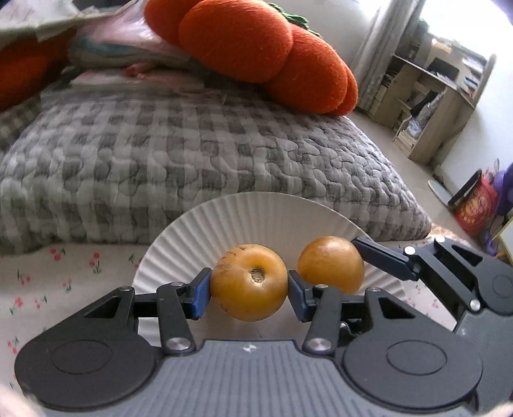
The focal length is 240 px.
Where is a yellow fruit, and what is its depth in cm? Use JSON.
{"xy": [248, 280], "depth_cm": 12.8}
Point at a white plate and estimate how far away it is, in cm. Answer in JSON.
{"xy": [284, 223], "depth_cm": 20.4}
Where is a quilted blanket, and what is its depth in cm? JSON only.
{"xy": [105, 167], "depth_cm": 16.3}
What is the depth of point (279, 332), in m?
0.167
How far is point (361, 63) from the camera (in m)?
1.561
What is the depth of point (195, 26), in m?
0.184
